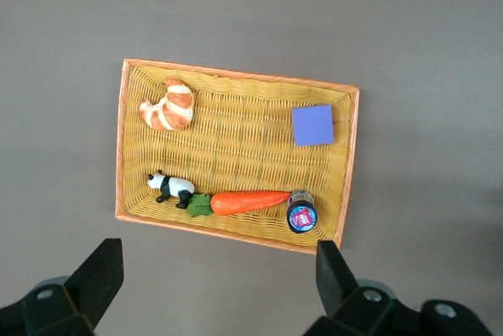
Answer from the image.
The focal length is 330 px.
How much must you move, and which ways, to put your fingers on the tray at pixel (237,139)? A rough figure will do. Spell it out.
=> right one centimetre, up two centimetres, forward forty-four centimetres
